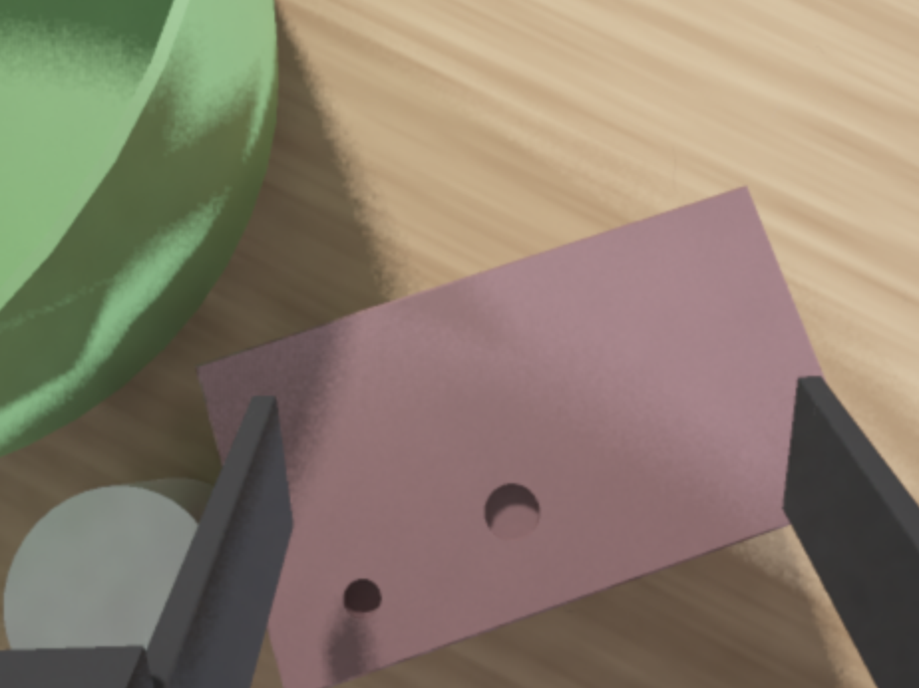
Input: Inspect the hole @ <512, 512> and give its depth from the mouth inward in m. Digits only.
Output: 0.003
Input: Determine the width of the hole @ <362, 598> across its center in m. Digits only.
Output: 0.006
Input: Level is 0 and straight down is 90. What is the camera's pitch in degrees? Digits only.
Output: 84
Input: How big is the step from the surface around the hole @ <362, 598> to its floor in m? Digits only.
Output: 0.005
